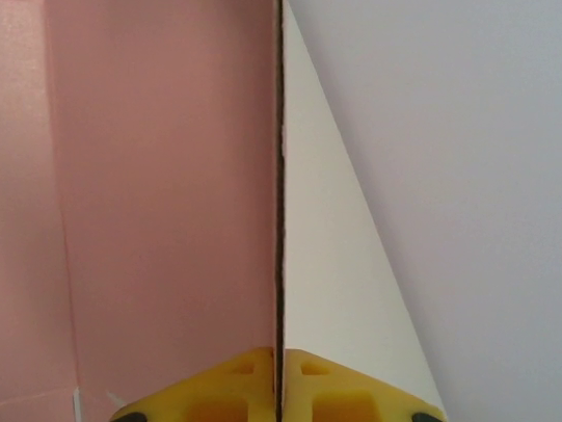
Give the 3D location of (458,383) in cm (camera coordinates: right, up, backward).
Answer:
(27.4, -26.5, -62.5)

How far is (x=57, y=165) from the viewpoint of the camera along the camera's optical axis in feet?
0.484

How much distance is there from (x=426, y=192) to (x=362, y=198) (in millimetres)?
87

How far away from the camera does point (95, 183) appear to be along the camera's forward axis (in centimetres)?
13.6

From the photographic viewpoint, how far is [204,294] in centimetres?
11.2

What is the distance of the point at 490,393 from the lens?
23.78 inches

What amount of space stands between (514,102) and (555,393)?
0.397 m

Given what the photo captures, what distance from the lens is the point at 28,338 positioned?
0.482ft

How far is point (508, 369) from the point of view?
0.577m

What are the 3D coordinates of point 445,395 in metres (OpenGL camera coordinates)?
(0.253, -0.285, -0.626)

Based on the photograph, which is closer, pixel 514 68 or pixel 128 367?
pixel 128 367

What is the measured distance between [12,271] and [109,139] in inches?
2.52

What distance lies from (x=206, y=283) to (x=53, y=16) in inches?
4.28

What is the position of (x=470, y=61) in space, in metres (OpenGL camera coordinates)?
(0.222, 0.175, -0.478)

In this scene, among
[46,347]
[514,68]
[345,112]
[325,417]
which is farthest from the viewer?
[345,112]

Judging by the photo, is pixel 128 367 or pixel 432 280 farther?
pixel 432 280

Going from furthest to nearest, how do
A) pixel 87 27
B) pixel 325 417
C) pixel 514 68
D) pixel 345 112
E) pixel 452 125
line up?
pixel 345 112 → pixel 452 125 → pixel 514 68 → pixel 87 27 → pixel 325 417

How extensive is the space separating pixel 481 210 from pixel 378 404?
20.56 inches

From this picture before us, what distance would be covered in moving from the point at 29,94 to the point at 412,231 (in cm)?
52.9

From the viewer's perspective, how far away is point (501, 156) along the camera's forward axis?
494 millimetres

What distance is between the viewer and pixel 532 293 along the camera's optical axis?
0.526m

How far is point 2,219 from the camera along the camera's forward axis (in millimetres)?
144

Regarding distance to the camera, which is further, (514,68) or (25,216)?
(514,68)
